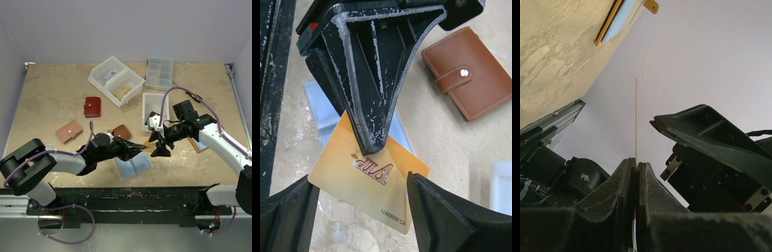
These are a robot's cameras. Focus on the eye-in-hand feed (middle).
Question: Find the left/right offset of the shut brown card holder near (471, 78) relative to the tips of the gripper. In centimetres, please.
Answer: Right by 12.3 centimeters.

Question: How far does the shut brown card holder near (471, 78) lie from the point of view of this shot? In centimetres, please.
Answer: Roughly 26.2 centimeters.

